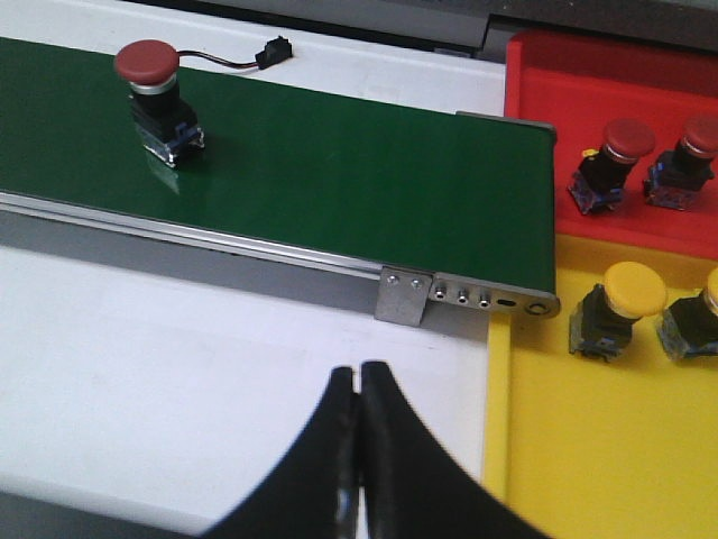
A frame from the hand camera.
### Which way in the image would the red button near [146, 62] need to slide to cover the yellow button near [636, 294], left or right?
right

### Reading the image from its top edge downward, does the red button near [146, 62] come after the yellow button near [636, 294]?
no

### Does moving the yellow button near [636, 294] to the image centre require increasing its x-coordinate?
no

